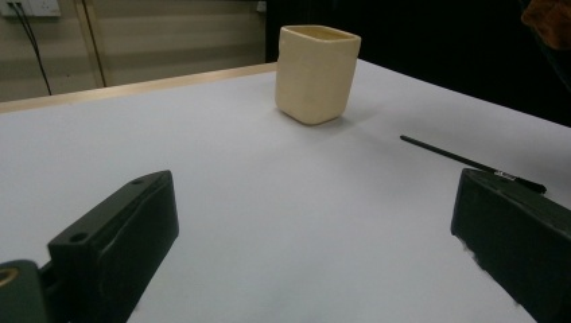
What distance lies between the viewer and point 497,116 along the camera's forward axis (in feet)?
1.621

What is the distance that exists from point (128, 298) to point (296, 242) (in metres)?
0.167

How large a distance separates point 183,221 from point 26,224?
4.35 inches

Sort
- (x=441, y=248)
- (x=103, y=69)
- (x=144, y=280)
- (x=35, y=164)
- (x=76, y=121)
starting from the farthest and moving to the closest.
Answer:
(x=103, y=69)
(x=76, y=121)
(x=35, y=164)
(x=441, y=248)
(x=144, y=280)

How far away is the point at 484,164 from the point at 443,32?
0.774 meters

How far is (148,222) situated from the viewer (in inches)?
2.86

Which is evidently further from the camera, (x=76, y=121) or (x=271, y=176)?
(x=76, y=121)

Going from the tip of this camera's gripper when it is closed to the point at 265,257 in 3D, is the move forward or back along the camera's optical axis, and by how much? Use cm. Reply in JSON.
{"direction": "forward", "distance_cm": 9.6}

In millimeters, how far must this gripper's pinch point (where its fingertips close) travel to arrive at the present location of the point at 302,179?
178

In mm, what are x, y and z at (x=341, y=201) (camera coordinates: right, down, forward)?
(51, 37, 270)

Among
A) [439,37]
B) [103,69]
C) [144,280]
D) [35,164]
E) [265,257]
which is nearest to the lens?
[144,280]

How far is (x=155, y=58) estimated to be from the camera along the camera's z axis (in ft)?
4.759

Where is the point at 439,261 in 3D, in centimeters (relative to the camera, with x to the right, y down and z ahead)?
(11.8, 7.7, 22.3)

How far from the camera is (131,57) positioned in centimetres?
137.4

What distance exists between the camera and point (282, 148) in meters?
0.336

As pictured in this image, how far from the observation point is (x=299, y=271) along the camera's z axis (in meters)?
0.203

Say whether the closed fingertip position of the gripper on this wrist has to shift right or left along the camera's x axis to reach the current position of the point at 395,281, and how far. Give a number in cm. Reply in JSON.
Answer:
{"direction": "right", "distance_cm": 6.7}

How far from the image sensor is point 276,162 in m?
0.312

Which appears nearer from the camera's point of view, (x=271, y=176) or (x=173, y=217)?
(x=173, y=217)

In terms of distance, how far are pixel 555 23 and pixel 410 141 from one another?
7.06 inches

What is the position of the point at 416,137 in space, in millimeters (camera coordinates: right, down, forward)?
(178, -32, 397)

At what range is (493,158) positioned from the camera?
37.1cm

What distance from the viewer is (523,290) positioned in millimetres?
68

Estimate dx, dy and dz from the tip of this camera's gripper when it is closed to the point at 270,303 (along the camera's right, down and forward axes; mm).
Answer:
(-20, 81, 68)

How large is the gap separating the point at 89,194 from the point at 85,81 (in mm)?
1329

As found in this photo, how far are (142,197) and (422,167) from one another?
32.6 cm

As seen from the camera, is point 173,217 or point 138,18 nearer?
point 173,217
